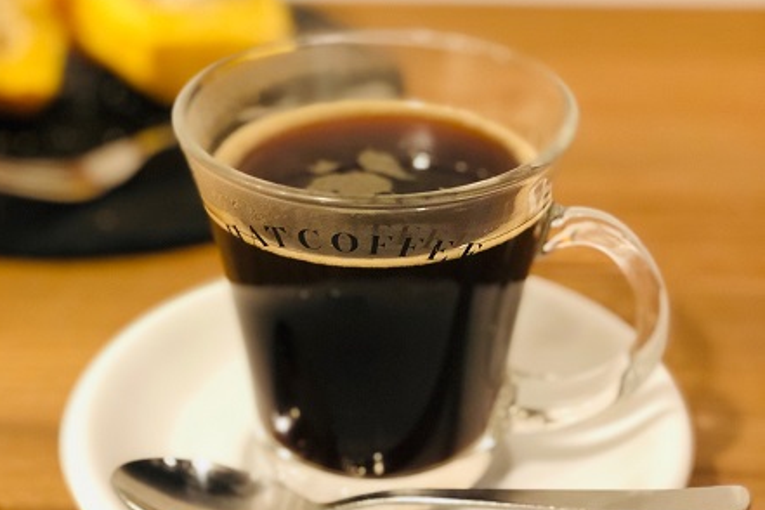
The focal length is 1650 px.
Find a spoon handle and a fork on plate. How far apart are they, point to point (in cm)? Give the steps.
Spoon handle: pixel (588, 502), depth ~ 33.9 cm
Fork on plate: pixel (51, 169), depth ~ 52.1 cm
Gap across the image ~ 15.4 cm
Depth gap = 52.1 - 33.9 = 18.2 cm
Total distance = sqrt(gap across the image**2 + depth gap**2) = sqrt(15.4**2 + 18.2**2) = 23.8 cm
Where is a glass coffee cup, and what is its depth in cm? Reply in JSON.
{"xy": [399, 248], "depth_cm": 34.0}
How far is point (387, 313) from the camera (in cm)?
35.1
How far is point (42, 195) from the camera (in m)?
0.507
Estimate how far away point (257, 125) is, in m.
0.393
